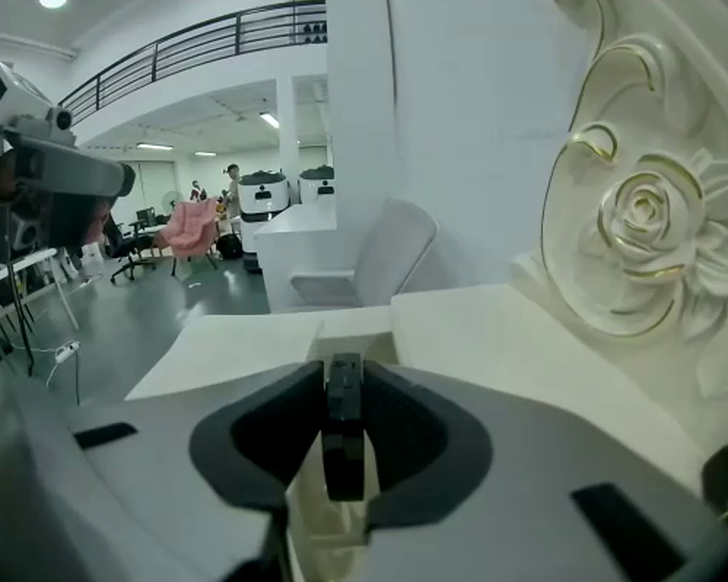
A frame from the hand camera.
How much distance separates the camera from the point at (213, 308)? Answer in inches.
It's 65.9 inches away.
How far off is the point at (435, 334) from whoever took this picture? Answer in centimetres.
It's 16.1 centimetres away.
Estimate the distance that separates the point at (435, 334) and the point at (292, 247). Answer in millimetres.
I'd say 811 millimetres.
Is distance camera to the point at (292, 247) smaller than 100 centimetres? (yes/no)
yes
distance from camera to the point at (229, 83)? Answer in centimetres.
Approximately 176.6 centimetres.
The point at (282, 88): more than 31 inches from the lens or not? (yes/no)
yes
